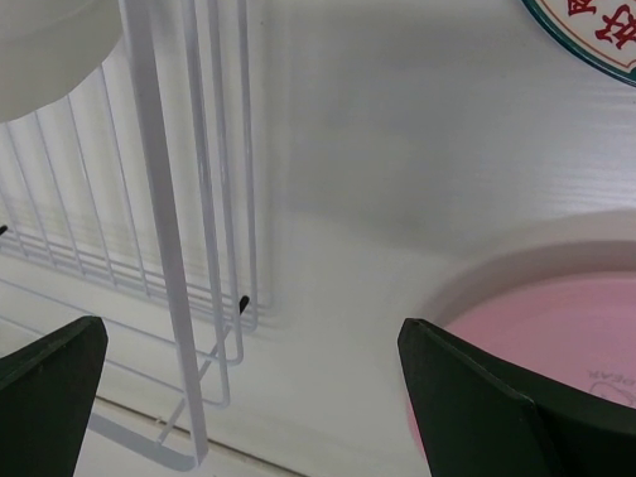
The teal-rimmed plate at (588,11) is out of line with the gripper, and to fix that it must be moved in the image to the left.
As viewed by the camera, the gripper fingers sit, relative to the pink plate at (550,352), on the left.
Pushing the teal-rimmed plate at (588,11) to the pink plate at (550,352) moves it, in depth from the camera, farther
